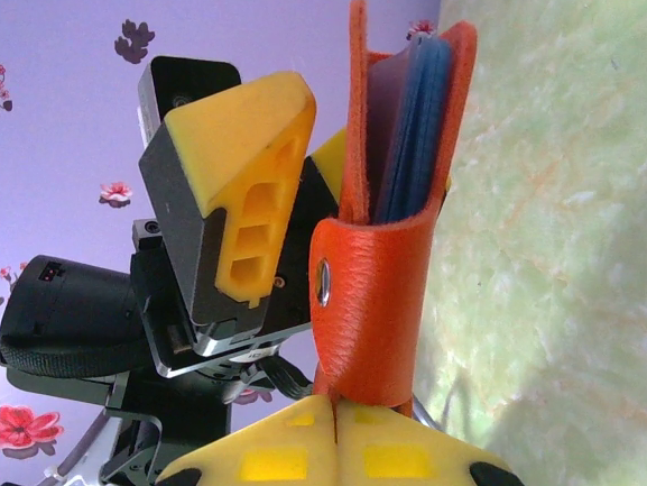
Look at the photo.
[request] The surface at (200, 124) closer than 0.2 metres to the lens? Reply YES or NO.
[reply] YES
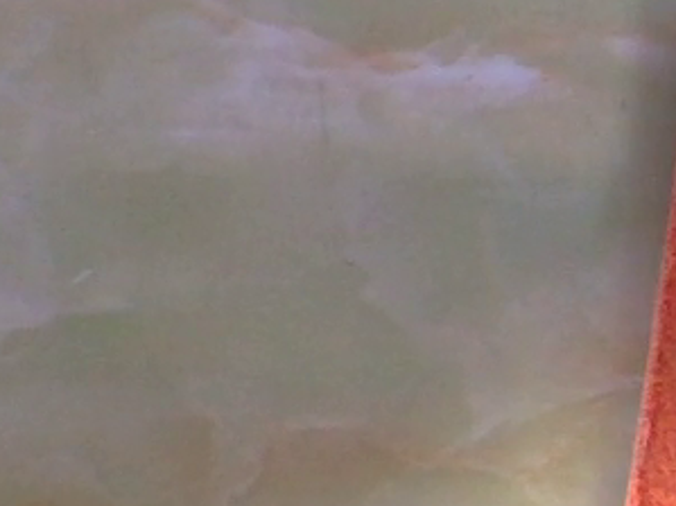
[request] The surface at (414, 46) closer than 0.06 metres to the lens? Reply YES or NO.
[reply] NO
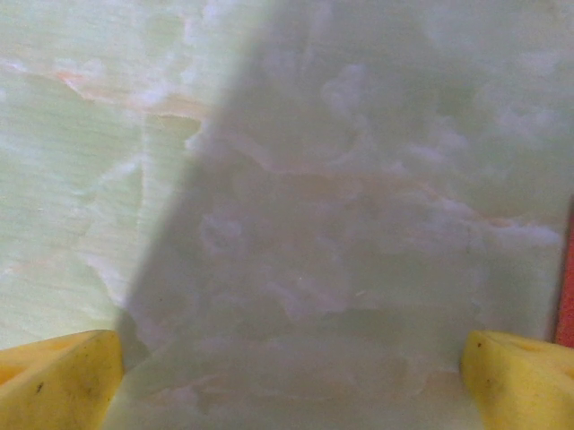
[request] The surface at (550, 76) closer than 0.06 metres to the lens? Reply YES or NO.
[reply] NO
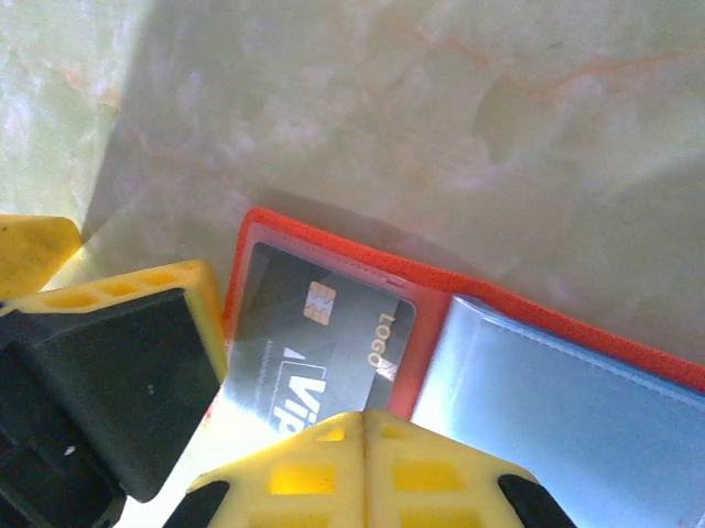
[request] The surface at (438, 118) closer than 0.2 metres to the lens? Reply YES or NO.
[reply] YES
